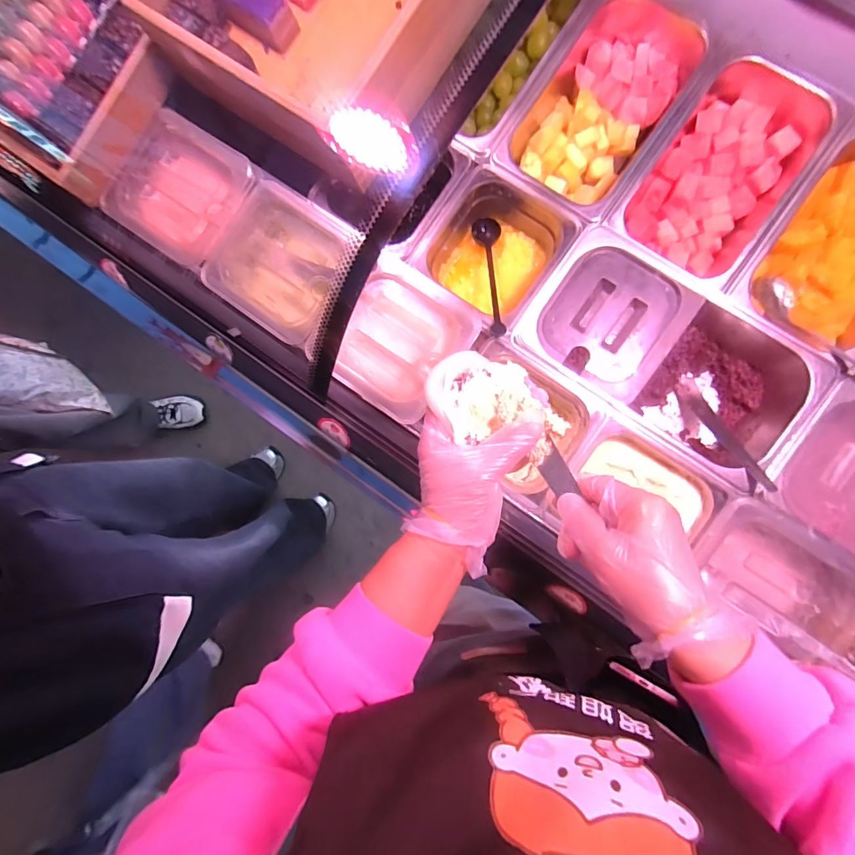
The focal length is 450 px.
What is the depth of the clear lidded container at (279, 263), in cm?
61.8
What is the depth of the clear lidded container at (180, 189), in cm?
62.1
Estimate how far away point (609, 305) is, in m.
0.53
